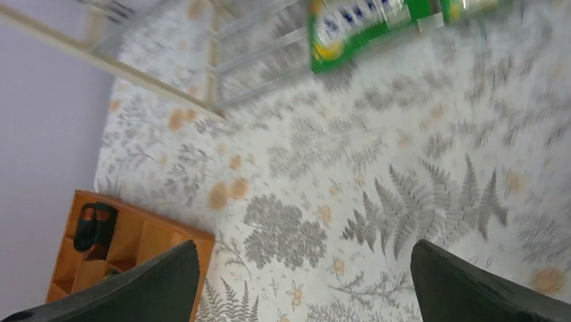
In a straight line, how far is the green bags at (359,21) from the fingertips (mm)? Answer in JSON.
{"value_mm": 300}
